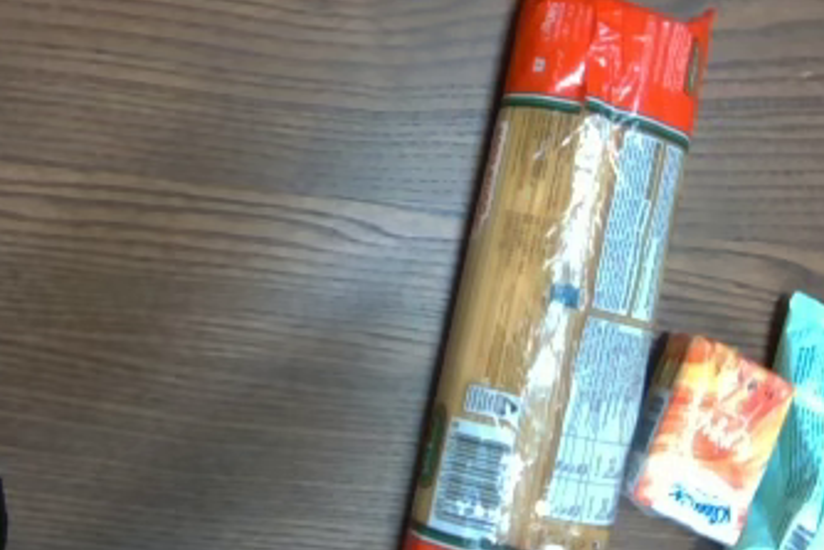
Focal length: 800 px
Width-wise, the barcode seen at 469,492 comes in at 24 millimetres.
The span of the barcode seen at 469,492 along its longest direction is 38 millimetres.
